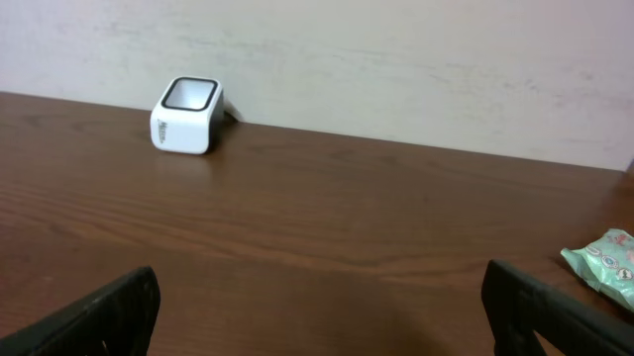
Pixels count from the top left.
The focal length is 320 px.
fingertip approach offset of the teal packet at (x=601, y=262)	0.184 m
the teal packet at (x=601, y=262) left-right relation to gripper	right
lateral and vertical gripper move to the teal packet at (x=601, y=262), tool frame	right by 0.286 m, down by 0.139 m
